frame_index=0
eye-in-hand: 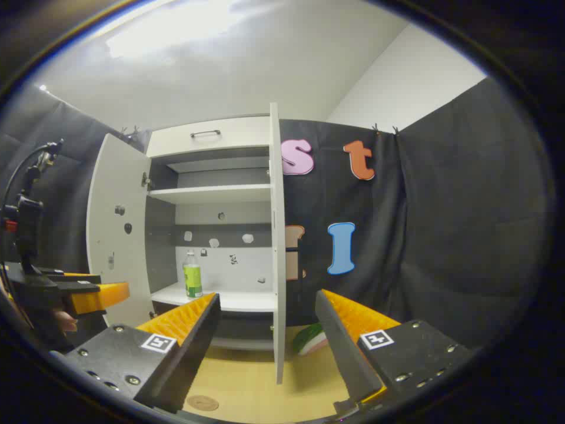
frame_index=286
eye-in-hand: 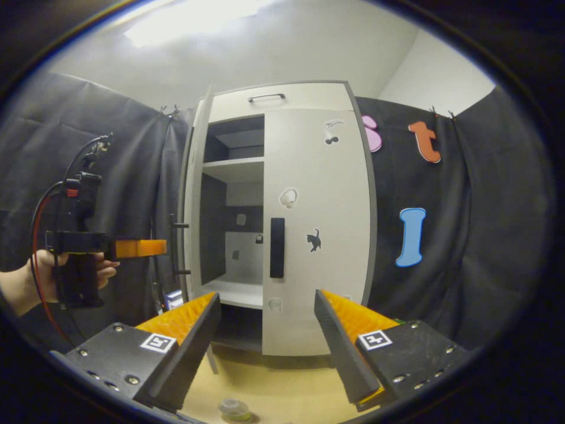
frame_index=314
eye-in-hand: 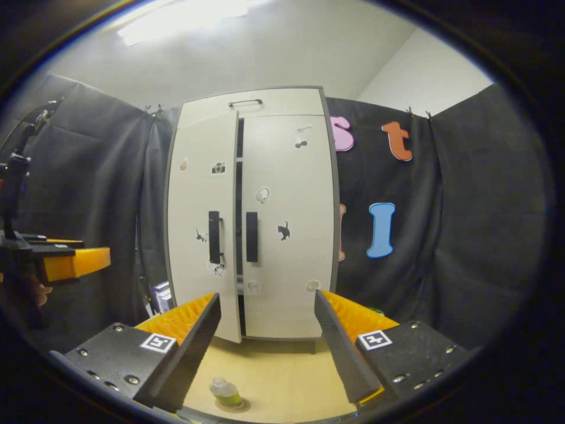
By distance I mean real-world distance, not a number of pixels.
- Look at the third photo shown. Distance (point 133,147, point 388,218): 141cm
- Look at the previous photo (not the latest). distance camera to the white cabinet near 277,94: 48cm
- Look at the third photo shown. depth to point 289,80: 175cm
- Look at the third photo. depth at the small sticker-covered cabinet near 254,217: 51cm
